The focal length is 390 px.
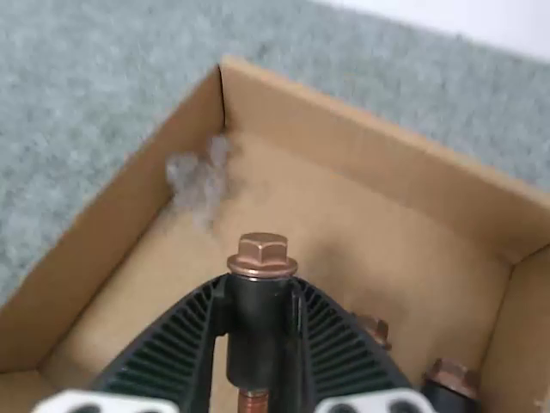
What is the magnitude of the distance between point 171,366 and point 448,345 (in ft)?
0.395

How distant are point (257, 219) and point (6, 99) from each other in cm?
16.4

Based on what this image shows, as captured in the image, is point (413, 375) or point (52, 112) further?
point (52, 112)

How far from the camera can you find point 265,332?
11.4 cm

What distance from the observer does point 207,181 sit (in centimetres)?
17.0

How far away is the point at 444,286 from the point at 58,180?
191mm

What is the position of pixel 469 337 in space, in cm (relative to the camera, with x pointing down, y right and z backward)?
(5.4, 7.7, -16.0)

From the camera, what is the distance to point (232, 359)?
119 mm

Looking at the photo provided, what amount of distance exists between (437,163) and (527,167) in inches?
3.11

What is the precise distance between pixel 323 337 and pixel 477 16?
212 mm

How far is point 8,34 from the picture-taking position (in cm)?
24.4

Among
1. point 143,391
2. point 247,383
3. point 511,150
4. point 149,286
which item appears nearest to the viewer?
point 143,391

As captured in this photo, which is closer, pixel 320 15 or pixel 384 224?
pixel 384 224

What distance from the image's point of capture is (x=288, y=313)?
0.381 ft

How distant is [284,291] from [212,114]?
4.08 inches

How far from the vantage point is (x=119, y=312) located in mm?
167

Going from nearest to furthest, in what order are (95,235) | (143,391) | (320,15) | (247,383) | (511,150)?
(143,391), (247,383), (95,235), (511,150), (320,15)

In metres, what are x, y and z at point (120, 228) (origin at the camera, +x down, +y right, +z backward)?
(0.009, -0.067, -0.160)

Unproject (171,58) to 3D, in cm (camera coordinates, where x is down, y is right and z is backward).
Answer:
(-8.8, -6.6, -23.2)

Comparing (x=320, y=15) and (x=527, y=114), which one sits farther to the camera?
(x=320, y=15)

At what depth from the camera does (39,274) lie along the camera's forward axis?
0.443ft

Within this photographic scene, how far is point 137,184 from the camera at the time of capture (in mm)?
156

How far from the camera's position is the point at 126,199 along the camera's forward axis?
15.5 centimetres
